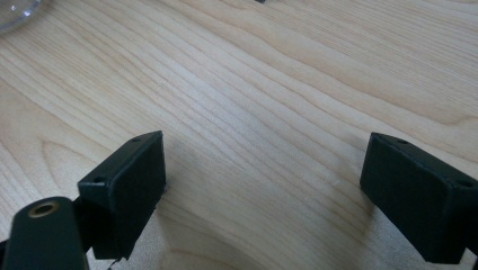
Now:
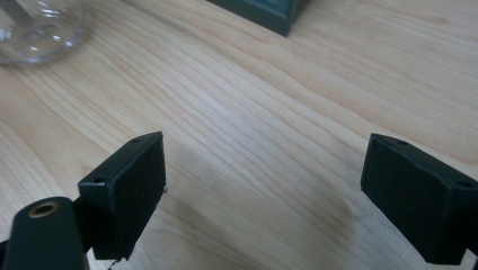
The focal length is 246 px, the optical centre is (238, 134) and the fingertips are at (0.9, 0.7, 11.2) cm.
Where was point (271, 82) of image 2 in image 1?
[244, 49]
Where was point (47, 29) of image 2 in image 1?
out of view
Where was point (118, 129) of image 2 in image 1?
[81, 102]
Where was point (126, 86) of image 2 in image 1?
[91, 57]
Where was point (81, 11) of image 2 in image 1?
out of view
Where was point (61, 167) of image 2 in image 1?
[18, 141]
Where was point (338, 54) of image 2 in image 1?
[317, 19]
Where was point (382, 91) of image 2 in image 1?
[361, 55]
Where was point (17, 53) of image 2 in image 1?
out of view
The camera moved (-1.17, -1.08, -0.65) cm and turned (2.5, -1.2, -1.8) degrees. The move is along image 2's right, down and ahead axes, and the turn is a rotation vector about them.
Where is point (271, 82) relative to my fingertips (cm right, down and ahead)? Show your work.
In image 1: (244, 49)
Lens distortion: small
Corrected for the turn = (244, 49) rotated by (-2.5, 1.2, 1.8) degrees = (252, 61)
Shift in y = 61 - 82 = -21 px
Pixels from centre = 61 - 134 = -73 px
Depth = (focal length × move down - pixels from centre × move ahead) / shift = (246 × (-1.08) - (-73) × (-0.65)) / (-21) = (-265.68 - 47.45) / (-21) = -313.13 / (-21) = 14.9 cm
Right of the camera = (x - centre x) × depth / focal length = (271 - 238) × 14.9 / 246 = 2.0 cm
Down from the camera = (y - centre y) × depth / focal length = (82 - 134) × 14.9 / 246 = -3.1 cm
From the fingertips = (right, down, depth) - fingertips = (2.0, -3.1, 14.9) - (0.9, 0.7, 11.2) = (1.1, -3.8, 3.7) cm
Between the fingers? no
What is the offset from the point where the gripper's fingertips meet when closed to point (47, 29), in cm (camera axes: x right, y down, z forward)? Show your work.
In image 1: out of view, so can't triangulate
Depth by eye ≈ 15.8 cm
Right of the camera = (x - centre x) × depth / focal length = (47 - 238) × 15.8 / 246 = -12.3 cm
Down from the camera = (y - centre y) × depth / focal length = (29 - 134) × 15.8 / 246 = -6.7 cm
From the fingertips = (right, down, depth) - fingertips = (-12.3, -6.7, 15.8) - (0.9, 0.7, 11.2) = (-13.2, -7.4, 4.6) cm
Between the fingers? no
